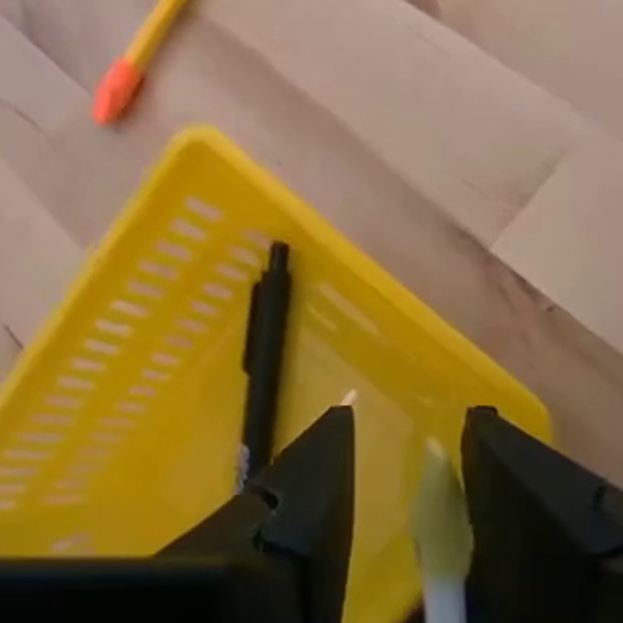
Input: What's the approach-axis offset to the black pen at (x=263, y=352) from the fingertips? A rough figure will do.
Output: Still 3 in.
